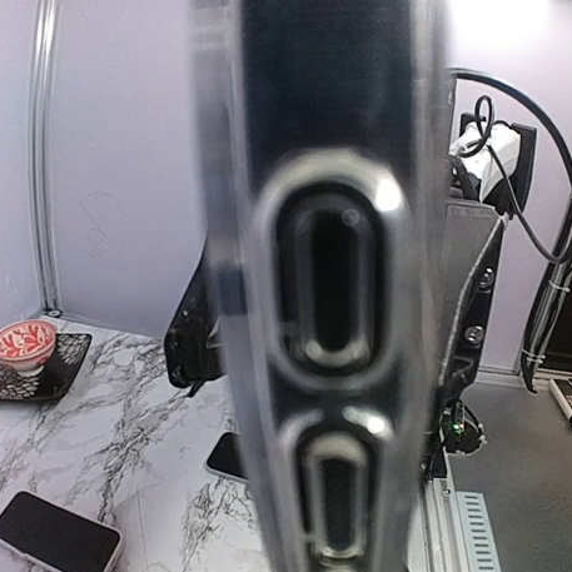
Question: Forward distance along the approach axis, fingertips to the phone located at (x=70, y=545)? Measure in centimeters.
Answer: approximately 13 cm

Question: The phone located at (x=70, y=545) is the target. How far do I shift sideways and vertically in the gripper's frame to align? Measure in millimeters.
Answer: left by 270 mm, down by 265 mm

